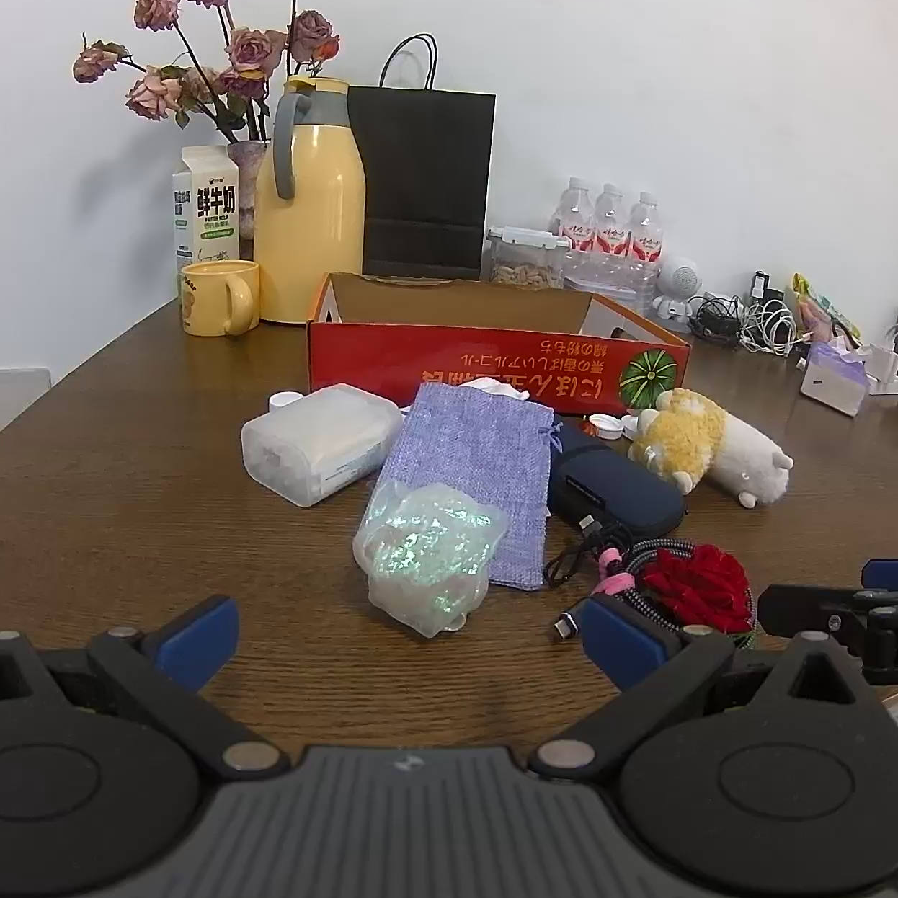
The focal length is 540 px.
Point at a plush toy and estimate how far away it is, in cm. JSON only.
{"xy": [685, 438], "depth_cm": 32.5}
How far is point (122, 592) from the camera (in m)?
0.235
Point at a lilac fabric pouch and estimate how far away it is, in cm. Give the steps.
Position in the image: (484, 445)
Edges: (385, 463), (546, 500)
Apparent span = √((546 − 385)² + (500 − 463)²) = 165 px
Real span ≈ 9.6 cm
Distance = focal length × real span / apparent span = 540 × 9.6 / 165 = 31.4 cm
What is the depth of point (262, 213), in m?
0.581
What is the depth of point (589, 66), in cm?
67.1
